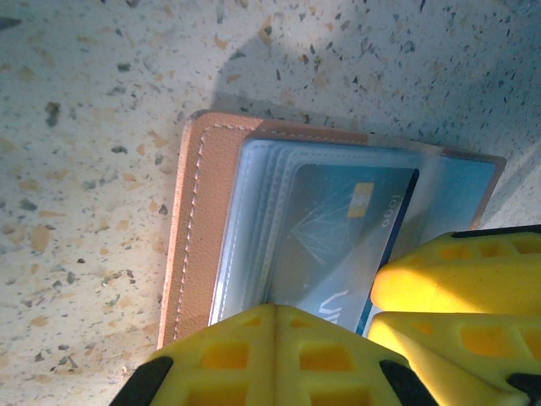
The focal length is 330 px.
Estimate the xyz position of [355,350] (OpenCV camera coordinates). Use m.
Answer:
(0.017, 0.030, 0.066)

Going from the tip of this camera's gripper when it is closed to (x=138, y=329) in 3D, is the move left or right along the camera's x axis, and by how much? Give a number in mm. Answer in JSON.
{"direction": "left", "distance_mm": 36}

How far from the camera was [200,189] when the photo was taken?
73 mm

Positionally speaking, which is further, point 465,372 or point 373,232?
point 373,232

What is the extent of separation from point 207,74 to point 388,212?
71 millimetres

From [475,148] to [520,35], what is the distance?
0.048m

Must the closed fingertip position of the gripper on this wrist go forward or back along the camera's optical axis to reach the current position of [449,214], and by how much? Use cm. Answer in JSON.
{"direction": "forward", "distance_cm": 4.8}

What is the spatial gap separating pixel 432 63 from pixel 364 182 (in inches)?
2.11

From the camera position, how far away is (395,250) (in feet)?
0.397

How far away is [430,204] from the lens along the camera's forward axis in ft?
0.415

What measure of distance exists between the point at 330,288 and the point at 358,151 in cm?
4.4

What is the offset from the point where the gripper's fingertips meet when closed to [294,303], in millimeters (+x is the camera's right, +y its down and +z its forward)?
(6, -4, 5)

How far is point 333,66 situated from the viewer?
8.9 cm

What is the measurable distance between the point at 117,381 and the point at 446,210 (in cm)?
13.4

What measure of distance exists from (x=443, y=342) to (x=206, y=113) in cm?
7.8

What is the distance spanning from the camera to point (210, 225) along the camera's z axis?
0.077m

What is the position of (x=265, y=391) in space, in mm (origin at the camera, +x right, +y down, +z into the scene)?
(-1, 32, 55)

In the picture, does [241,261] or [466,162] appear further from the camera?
[466,162]

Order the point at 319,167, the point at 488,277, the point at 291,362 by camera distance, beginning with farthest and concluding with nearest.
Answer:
the point at 488,277 > the point at 319,167 > the point at 291,362

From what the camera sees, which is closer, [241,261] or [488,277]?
[241,261]

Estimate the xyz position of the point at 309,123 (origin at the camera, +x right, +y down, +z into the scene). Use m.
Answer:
(0.011, -0.022, 0.092)

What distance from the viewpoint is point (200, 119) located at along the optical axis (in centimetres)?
6.7

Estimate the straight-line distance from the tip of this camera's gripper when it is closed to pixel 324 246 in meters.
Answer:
0.026

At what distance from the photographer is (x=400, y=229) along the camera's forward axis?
0.117 meters

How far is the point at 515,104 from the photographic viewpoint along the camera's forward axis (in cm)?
15.9

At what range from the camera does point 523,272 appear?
0.102 meters

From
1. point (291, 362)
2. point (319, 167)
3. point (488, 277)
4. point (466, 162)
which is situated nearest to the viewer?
point (291, 362)
